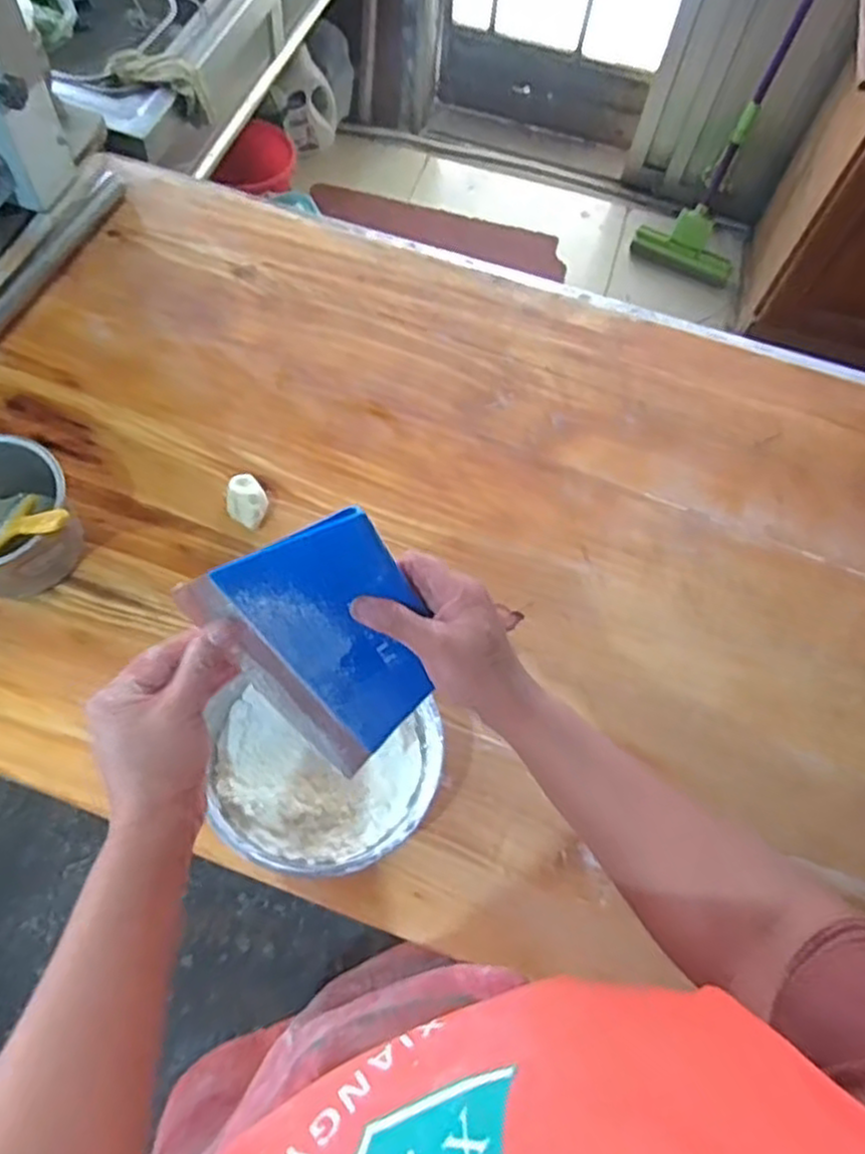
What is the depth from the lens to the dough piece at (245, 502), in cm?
76.3
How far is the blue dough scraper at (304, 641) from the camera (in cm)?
49.6
